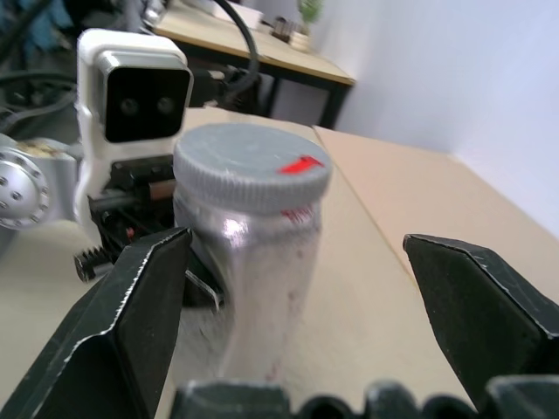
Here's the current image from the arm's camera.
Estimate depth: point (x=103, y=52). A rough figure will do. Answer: It's about 5 inches away.
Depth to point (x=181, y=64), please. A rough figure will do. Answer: Roughly 6 inches.
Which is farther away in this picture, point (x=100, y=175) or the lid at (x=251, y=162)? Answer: Farther: point (x=100, y=175)
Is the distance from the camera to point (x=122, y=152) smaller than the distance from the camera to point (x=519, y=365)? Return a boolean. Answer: false
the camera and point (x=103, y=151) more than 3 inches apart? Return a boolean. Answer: true
